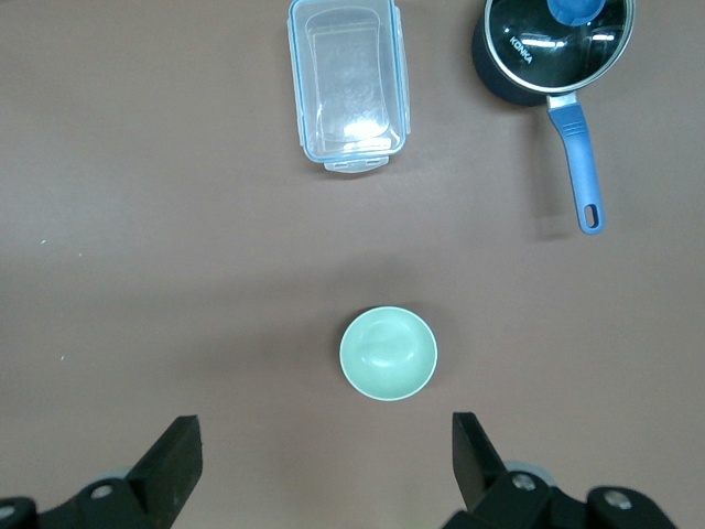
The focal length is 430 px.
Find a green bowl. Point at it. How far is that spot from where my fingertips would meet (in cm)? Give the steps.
Where the fingertips would meet: at (327, 421), depth ~ 16.4 cm
Green bowl: at (388, 346), depth ~ 63.2 cm
Ahead = object depth - fingertip depth = 63.2 - 16.4 = 46.8 cm
Right of the fingertips ~ 6.0 cm
Down from the fingertips ~ 5.9 cm
Distance = sqrt(ahead**2 + right**2 + down**2) = sqrt(46.8**2 + 6.0**2 + 5.9**2) = 47.6 cm
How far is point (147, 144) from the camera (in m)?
0.62
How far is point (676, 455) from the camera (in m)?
0.64
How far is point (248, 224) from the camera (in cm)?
62.5
